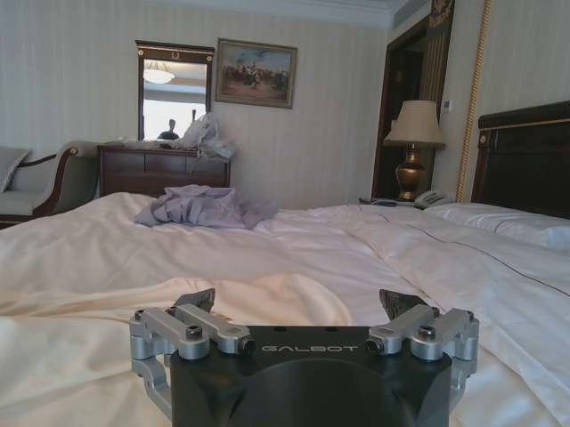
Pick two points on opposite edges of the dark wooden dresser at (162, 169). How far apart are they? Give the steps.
Physical span ≈ 112.7 cm
Endpoints: (100, 169), (229, 169)
Span in pixels = 229 - 100 = 129 px
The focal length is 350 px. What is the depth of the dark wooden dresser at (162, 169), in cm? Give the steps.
Distance = focal length · physical span / span in pixels = 350 · 112.7 / 129 = 305.8 cm
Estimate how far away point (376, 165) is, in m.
3.782
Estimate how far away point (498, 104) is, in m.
2.026
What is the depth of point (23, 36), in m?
3.232
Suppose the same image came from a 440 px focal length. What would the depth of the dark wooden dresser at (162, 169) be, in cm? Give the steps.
Distance = focal length · physical span / span in pixels = 440 · 112.7 / 129 = 384.4 cm
